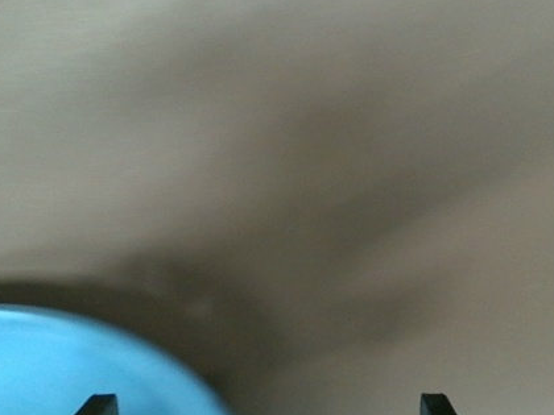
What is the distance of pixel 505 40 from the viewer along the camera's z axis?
7.65 inches

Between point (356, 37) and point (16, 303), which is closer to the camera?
point (356, 37)

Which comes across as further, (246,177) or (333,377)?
(333,377)

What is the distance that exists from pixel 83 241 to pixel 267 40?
106mm

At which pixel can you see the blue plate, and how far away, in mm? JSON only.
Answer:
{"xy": [9, 378], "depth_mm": 214}

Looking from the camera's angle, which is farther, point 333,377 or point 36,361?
point 333,377

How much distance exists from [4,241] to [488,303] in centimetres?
20.8

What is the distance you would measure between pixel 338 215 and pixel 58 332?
11.8 cm

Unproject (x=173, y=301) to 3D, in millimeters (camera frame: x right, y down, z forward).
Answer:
(-43, 39, 217)

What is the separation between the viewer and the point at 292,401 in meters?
0.24

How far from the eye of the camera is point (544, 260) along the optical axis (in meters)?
0.23

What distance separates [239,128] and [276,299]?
7.6cm

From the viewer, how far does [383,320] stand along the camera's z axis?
0.23 m

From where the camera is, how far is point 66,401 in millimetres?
219

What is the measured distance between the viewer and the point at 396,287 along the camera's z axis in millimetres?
225

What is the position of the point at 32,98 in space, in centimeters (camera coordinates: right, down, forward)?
(-8.7, -3.9, 18.7)

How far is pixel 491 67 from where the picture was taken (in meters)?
0.20

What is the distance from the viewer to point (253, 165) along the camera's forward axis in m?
0.20
